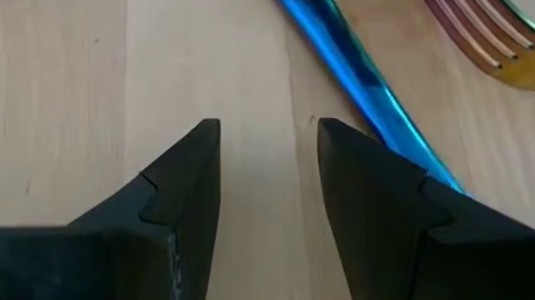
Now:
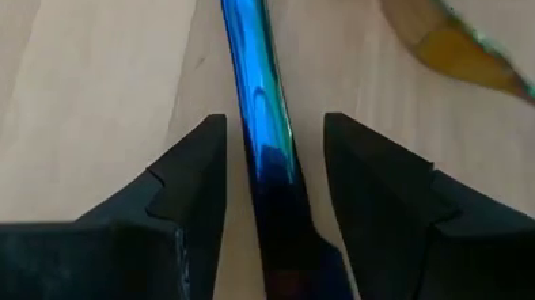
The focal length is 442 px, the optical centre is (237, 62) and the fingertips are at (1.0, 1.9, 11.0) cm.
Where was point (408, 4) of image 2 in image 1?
[488, 31]
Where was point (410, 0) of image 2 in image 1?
[491, 29]
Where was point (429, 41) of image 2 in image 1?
[516, 62]
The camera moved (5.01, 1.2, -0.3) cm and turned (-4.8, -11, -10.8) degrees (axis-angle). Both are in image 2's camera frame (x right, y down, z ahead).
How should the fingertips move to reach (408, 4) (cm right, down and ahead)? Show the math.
Same point in image 1: (488, 31)
Lens distortion: small
Corrected for the turn = (488, 31) rotated by (4.8, 11, 10.8) degrees = (623, 50)
Parallax in x = 623 - 408 = 215 px
Pixels from centre = 623 - 237 = 386 px
Depth = (focal length * move right - pixels from centre * move ahead) / parallax = (442 * 5.01 - 386 * (-0.3)) / 215 = (2214.42 - (-115.8)) / 215 = 2330.22 / 215 = 10.8 cm
Right of the camera = (x - centre x) * depth / focal length = (408 - 237) * 10.8 / 442 = 4.2 cm
Down from the camera = (y - centre y) * depth / focal length = (4 - 62) * 10.8 / 442 = -1.4 cm
From the fingertips = (right, down, depth) - fingertips = (4.2, -1.4, 10.8) - (1.0, 1.9, 11.0) = (3.2, -3.3, -0.2) cm
Between the fingers? no
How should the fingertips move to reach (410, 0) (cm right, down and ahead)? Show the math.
Same point in image 1: (491, 29)
Lens distortion: small
Corrected for the turn = (491, 29) rotated by (4.8, 11, 10.8) degrees = (627, 49)
Parallax in x = 627 - 410 = 217 px
Pixels from centre = 627 - 237 = 390 px
Depth = (focal length * move right - pixels from centre * move ahead) / parallax = (442 * 5.01 - 390 * (-0.3)) / 217 = (2214.42 - (-117)) / 217 = 2331.42 / 217 = 10.7 cm
Right of the camera = (x - centre x) * depth / focal length = (410 - 237) * 10.7 / 442 = 4.2 cm
Down from the camera = (y - centre y) * depth / focal length = (0 - 62) * 10.7 / 442 = -1.5 cm
From the fingertips = (right, down, depth) - fingertips = (4.2, -1.5, 10.7) - (1.0, 1.9, 11.0) = (3.2, -3.4, -0.3) cm
Between the fingers? no
